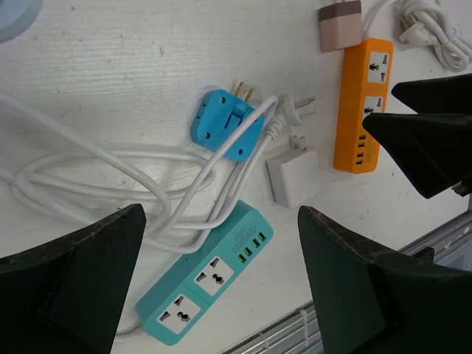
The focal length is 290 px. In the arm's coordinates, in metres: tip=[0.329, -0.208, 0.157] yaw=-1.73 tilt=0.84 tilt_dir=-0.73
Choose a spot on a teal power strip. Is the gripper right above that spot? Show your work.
Teal power strip: pixel (207, 284)
Spot straight below the gripper: (148, 171)
Error right in the image ≈ 0.046 m
Error up in the image ≈ -0.116 m
Image right, in the arm's axes = (cos(yaw), sin(yaw)) = (cos(-1.73), sin(-1.73)) = (-0.159, -0.987)
Image up, in the arm's axes = (-sin(yaw), cos(yaw)) = (0.987, -0.159)
Move = error right · image right + error up · image up = 0.046 · (-0.159, -0.987) + (-0.116) · (0.987, -0.159) = (-0.122, -0.027) m
Target = tip + move = (0.329, -0.208) + (-0.122, -0.027) = (0.207, -0.235) m
Length of the move = √((-0.122)² + (-0.027)²) = 0.125 m
Lined up (within 0.02 m)? 0.125 ≥ 0.02, so no
